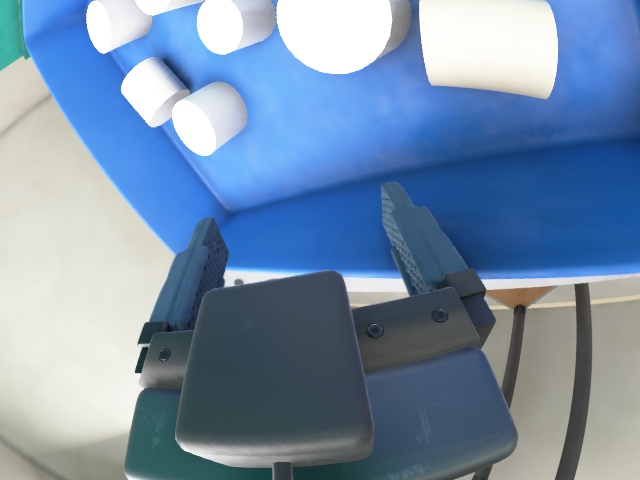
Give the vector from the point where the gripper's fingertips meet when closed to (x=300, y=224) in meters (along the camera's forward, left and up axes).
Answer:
(0.094, 0.006, 0.002)

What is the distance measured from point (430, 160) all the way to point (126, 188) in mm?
358

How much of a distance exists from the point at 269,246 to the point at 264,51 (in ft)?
0.574

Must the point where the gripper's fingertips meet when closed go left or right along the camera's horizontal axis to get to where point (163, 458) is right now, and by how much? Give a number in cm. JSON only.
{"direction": "left", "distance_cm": 2.5}

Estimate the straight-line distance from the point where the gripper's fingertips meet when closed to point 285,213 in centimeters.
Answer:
13.8

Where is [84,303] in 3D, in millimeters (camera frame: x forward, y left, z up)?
(1089, 1255, -338)

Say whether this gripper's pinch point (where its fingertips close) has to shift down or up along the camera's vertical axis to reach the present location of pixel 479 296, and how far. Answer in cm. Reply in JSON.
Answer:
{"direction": "down", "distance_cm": 3.0}

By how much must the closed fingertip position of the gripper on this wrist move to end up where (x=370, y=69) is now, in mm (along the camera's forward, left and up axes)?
(16, -48, 111)

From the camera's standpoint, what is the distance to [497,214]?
5.13 inches

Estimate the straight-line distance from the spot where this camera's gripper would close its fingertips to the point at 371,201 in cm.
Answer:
7.9

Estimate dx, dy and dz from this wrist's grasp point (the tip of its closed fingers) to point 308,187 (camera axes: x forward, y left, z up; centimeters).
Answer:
(14.1, 0.1, 4.5)

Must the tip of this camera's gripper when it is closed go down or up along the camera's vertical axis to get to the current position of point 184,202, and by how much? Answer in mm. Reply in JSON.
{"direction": "up", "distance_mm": 42}

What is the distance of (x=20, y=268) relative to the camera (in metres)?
0.838

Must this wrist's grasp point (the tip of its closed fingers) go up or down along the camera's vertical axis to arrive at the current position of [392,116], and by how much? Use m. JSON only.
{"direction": "up", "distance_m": 0.083}

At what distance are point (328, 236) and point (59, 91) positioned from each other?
40.5 centimetres

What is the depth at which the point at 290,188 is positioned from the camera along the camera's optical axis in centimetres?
31.4

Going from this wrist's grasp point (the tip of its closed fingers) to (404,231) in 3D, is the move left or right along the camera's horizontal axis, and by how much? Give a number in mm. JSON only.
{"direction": "right", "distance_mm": 47}

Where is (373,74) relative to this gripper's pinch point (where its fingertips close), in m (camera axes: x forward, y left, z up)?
(0.018, -0.050, 0.108)

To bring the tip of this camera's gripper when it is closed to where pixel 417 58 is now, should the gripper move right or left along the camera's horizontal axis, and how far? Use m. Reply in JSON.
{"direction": "right", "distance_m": 0.077}

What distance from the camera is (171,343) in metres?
0.072
